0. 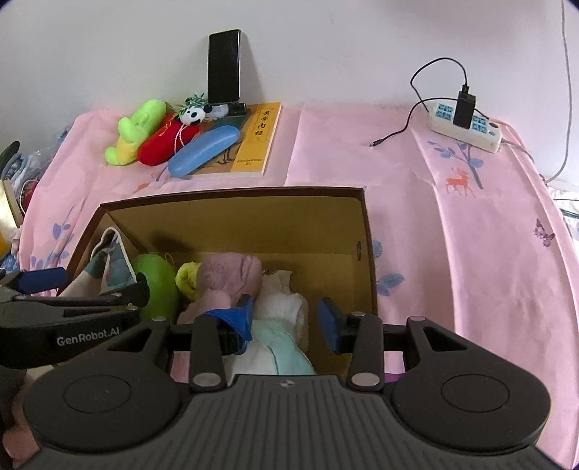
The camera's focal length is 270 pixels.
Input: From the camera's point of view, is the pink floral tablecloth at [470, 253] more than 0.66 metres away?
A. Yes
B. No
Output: B. No
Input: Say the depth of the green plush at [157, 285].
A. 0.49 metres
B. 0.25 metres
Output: B. 0.25 metres
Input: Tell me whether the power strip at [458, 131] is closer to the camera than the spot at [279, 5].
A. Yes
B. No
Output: B. No
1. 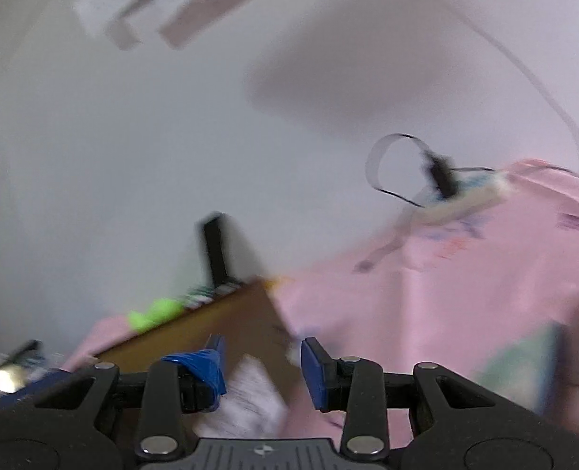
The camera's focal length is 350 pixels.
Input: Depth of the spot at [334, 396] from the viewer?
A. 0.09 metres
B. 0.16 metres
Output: A. 0.09 metres
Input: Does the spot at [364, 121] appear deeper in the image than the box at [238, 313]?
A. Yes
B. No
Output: A. Yes
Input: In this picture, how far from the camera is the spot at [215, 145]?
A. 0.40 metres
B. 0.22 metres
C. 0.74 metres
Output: C. 0.74 metres
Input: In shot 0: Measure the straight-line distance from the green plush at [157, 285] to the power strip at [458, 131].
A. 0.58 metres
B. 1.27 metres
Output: A. 0.58 metres
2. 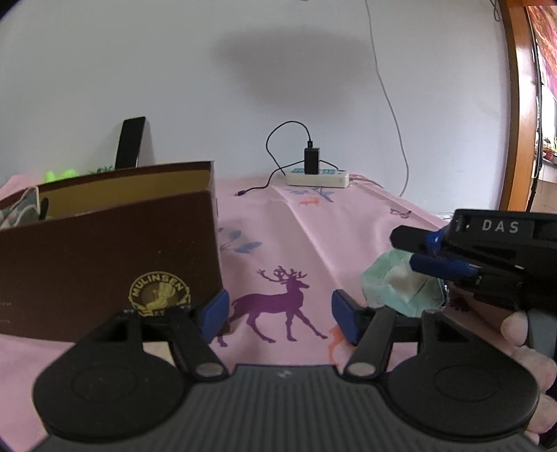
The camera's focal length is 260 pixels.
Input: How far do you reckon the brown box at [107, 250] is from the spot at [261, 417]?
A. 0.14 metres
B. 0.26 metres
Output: A. 0.14 metres
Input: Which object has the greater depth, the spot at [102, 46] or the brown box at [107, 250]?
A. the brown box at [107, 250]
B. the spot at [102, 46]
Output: B. the spot at [102, 46]
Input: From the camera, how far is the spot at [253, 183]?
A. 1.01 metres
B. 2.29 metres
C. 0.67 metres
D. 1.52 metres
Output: C. 0.67 metres
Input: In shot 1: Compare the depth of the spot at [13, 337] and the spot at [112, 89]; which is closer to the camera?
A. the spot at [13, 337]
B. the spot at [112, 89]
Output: B. the spot at [112, 89]
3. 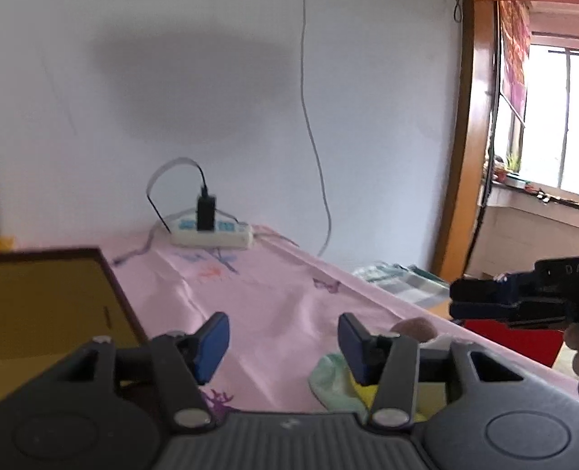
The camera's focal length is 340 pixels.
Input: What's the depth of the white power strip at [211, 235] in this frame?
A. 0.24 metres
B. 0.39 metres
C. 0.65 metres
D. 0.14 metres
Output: C. 0.65 metres
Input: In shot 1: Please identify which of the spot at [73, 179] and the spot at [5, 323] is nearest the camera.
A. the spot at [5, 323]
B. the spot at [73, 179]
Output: B. the spot at [73, 179]
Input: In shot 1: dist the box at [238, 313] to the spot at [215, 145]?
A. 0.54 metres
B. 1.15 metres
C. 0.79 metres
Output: A. 0.54 metres
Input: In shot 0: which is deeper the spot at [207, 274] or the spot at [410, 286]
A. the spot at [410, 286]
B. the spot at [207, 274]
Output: A. the spot at [410, 286]
